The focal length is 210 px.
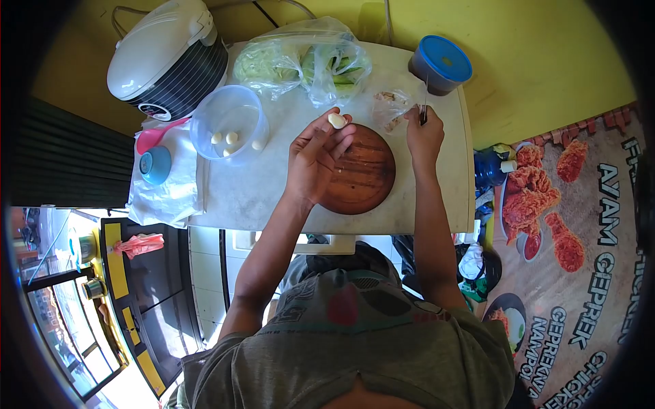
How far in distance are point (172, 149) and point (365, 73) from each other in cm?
49.2

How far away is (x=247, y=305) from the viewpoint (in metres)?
0.308

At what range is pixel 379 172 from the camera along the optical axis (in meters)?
0.415

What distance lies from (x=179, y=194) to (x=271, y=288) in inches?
11.94

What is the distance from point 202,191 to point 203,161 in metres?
0.070

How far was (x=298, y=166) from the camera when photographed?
28.6cm

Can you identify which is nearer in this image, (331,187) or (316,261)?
(331,187)

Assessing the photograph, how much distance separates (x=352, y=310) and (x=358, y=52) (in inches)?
18.55

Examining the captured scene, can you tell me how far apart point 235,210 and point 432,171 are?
0.398 metres

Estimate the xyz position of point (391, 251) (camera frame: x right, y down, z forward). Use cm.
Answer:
(40.1, 33.7, 134.4)

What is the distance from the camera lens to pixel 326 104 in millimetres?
363

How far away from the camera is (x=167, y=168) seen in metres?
0.395

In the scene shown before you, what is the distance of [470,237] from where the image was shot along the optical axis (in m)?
1.271

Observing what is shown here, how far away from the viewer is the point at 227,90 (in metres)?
0.407

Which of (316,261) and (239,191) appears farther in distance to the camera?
(316,261)

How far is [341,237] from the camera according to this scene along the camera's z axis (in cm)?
46.2

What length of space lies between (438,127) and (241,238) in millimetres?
463

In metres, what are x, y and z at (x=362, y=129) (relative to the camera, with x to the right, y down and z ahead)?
(0.064, -0.150, 0.417)

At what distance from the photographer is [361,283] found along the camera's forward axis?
320 millimetres

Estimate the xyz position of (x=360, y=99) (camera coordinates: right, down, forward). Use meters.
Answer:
(0.062, -0.221, 0.414)

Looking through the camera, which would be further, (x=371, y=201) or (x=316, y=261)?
(x=316, y=261)
